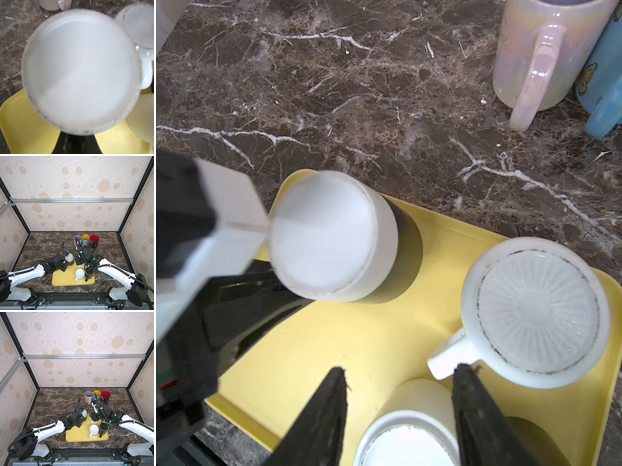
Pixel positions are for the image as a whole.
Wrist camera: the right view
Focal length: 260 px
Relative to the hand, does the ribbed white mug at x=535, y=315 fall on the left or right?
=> right
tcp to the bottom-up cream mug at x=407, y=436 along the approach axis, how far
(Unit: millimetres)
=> 36 millimetres
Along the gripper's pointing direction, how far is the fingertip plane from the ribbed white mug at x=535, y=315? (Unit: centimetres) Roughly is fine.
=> 7 centimetres
